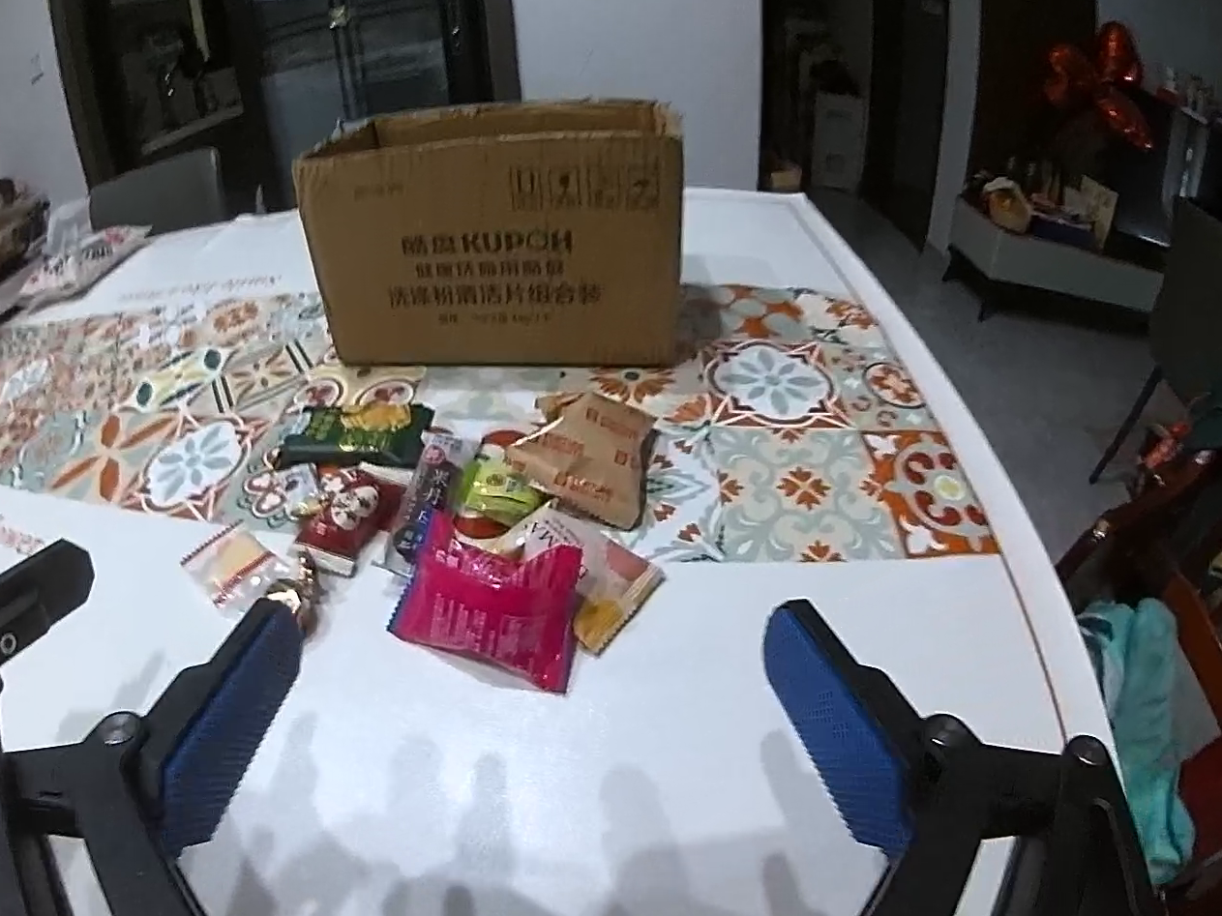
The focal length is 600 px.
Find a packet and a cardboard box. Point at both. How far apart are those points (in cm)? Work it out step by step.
Packet: at (472, 603), depth ≈ 21.2 cm
Cardboard box: at (493, 232), depth ≈ 32.8 cm
Difference in the image plane ≈ 17.6 cm
Depth difference = 32.8 - 21.2 = 11.6 cm
Straight-line distance = sqrt(difference in the image plane^2 + depth difference^2) = sqrt(17.6^2 + 11.6^2) = 21.1 cm
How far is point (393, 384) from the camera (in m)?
0.389
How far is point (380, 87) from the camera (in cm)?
143.0
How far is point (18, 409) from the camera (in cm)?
43.2
